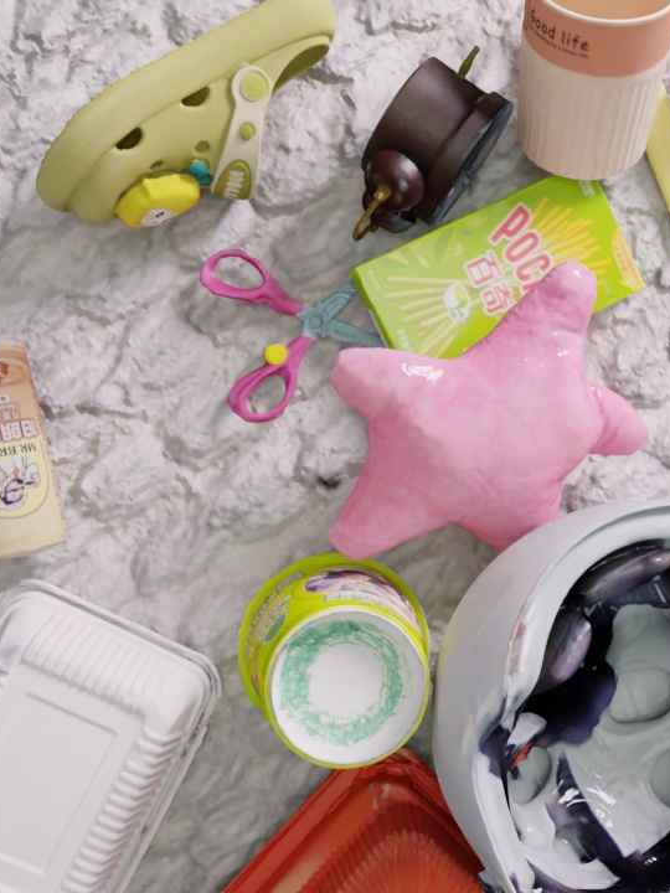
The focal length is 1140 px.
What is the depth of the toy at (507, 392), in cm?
63.6
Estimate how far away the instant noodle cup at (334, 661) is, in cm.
60.7
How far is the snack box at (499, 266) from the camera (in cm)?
67.0
